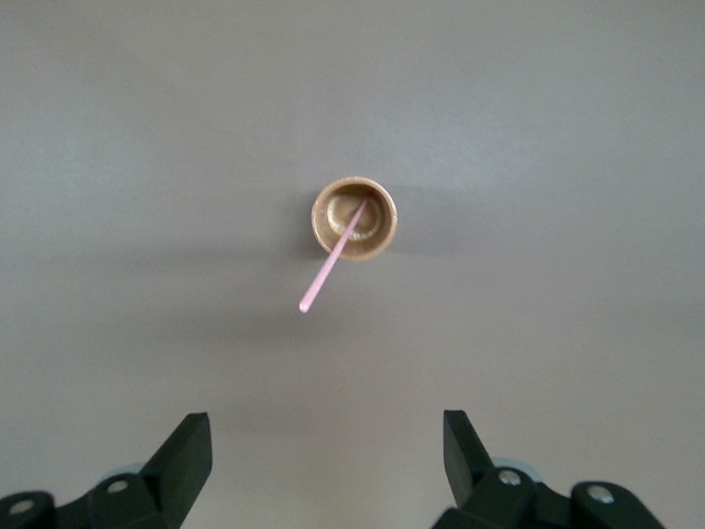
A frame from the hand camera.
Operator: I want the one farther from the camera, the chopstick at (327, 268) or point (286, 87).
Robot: point (286, 87)
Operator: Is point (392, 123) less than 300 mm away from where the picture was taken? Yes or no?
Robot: no
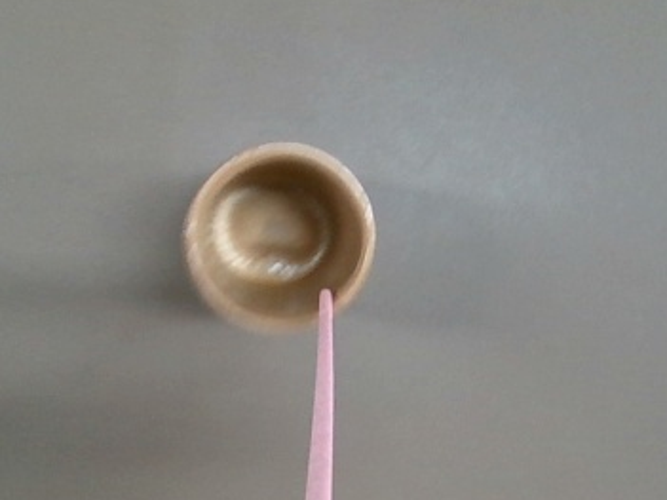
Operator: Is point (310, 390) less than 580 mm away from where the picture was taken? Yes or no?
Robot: yes
